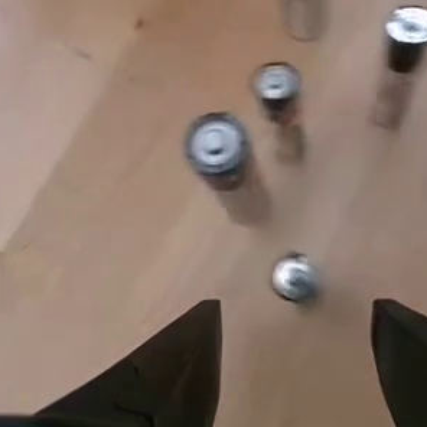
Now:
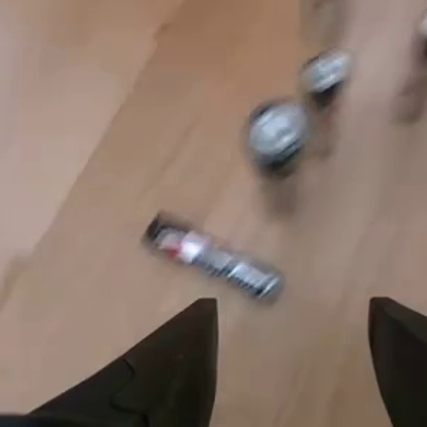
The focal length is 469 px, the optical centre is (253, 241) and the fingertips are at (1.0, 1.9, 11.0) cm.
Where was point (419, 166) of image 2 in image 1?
[393, 173]
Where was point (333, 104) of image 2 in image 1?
[296, 109]
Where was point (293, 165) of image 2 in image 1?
[241, 176]
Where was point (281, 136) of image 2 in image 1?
[219, 152]
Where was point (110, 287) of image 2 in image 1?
[81, 282]
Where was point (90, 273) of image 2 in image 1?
[62, 268]
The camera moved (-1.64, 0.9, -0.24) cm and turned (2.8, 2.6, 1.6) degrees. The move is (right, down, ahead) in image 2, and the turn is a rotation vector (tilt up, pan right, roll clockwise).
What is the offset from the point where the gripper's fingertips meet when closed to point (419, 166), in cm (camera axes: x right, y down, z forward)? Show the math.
In image 1: (393, 173)
Lens distortion: small
Corrected for the turn = (393, 173) rotated by (-2.8, -2.6, -1.6) degrees = (368, 193)
Parallax in x = 368 - 419 = -51 px
Pixels from centre = 368 - 253 = 115 px
Depth = (focal length × move right - pixels from centre × move ahead) / parallax = (469 × (-1.64) - 115 × (-0.24)) / (-51) = (-769.16 - (-27.6)) / (-51) = -741.56 / (-51) = 14.5 cm
Right of the camera = (x - centre x) × depth / focal length = (419 - 253) × 14.5 / 469 = 5.1 cm
Down from the camera = (y - centre y) × depth / focal length = (166 - 241) × 14.5 / 469 = -2.3 cm
Offset = (right, down, depth) - fingertips = (5.1, -2.3, 14.5) - (1.0, 1.9, 11.0) = (4.1, -4.2, 3.5) cm
Between the fingers? no
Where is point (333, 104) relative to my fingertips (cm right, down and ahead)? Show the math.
In image 1: (296, 109)
Lens distortion: small
Corrected for the turn = (296, 109) rotated by (-2.8, -2.6, -1.6) degrees = (271, 133)
Parallax in x = 271 - 333 = -62 px
Pixels from centre = 271 - 253 = 18 px
Depth = (focal length × move right - pixels from centre × move ahead) / parallax = (469 × (-1.64) - 18 × (-0.24)) / (-62) = (-769.16 - (-4.32)) / (-62) = -764.84 / (-62) = 12.3 cm
Right of the camera = (x - centre x) × depth / focal length = (333 - 253) × 12.3 / 469 = 2.1 cm
Down from the camera = (y - centre y) × depth / focal length = (104 - 241) × 12.3 / 469 = -3.6 cm
Offset = (right, down, depth) - fingertips = (2.1, -3.6, 12.3) - (1.0, 1.9, 11.0) = (1.1, -5.5, 1.3) cm
Between the fingers? no
